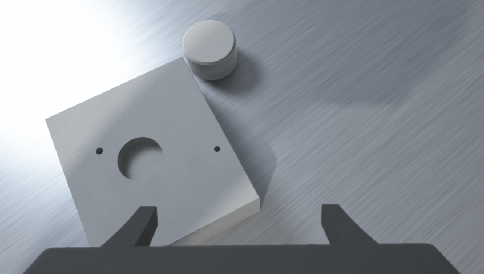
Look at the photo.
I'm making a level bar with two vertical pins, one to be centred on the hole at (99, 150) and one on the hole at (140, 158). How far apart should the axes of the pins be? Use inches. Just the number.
1

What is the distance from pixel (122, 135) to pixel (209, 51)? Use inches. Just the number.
4

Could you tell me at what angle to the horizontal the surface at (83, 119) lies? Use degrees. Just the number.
0

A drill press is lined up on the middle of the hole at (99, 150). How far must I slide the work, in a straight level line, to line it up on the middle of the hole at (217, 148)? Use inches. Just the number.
3

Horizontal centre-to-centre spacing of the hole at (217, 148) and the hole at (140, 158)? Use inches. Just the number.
2

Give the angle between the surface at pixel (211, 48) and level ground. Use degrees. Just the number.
0

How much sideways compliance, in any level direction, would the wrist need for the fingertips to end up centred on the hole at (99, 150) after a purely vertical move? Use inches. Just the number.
5

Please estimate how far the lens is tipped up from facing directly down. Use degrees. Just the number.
22

